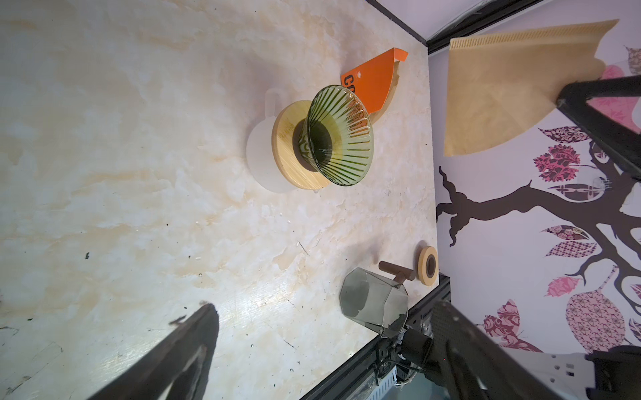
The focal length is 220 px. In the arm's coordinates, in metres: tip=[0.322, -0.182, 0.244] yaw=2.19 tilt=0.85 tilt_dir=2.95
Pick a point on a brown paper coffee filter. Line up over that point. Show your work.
Brown paper coffee filter: pixel (510, 72)
Spot straight below the gripper: (198, 248)
Error right in the image ≈ 0.168 m
Error up in the image ≈ 0.148 m
Image right, in the arm's axes = (cos(yaw), sin(yaw)) = (cos(2.19), sin(2.19)) = (-0.580, 0.814)
Image up, in the arm's axes = (-sin(yaw), cos(yaw)) = (-0.814, -0.580)
Move = error right × image right + error up × image up = 0.168 × (-0.580, 0.814) + 0.148 × (-0.814, -0.580) = (-0.218, 0.051) m
New position = tip + move = (0.322, -0.182) + (-0.218, 0.051) = (0.104, -0.131) m
Distance to move = √((-0.218)² + 0.051²) = 0.224 m
Lined up already (within 0.02 m)? 0.224 ≥ 0.02, so no
